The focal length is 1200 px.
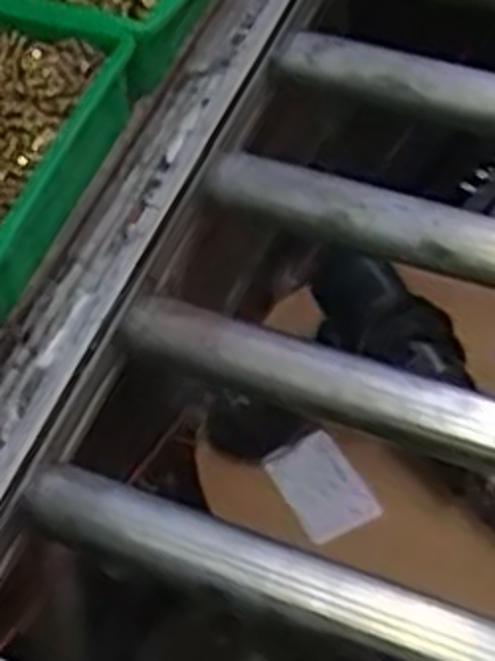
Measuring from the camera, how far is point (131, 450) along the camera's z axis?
3.458 ft

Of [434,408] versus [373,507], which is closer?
[434,408]

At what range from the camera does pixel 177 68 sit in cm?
93.1

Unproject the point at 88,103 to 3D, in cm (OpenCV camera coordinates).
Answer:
(-11.0, -15.6, 82.1)

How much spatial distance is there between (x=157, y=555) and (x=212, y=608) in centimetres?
49.1

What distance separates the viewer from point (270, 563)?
72.0cm

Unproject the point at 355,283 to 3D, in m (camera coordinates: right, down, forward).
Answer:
(0.089, -0.039, 1.017)

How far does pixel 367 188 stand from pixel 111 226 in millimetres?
187

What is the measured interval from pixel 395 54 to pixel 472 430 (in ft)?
1.087

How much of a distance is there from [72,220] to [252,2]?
257 mm

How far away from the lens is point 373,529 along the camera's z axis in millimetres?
989

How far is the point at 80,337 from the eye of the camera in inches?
31.13

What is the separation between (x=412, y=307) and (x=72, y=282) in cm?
30.2

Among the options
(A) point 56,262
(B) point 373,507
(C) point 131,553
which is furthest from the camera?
(B) point 373,507

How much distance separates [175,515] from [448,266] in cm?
28.1

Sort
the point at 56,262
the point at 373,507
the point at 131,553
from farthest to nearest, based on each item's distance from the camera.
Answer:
the point at 373,507
the point at 56,262
the point at 131,553

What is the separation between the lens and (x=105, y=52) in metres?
0.844

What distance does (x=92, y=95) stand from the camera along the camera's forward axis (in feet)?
2.701

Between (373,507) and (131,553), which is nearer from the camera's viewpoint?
(131,553)

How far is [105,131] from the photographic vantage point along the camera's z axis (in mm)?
870

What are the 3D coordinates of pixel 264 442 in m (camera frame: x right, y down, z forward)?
(0.013, 0.095, 1.019)

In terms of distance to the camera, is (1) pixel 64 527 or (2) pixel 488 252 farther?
(2) pixel 488 252

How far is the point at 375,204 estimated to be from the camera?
87.8 centimetres
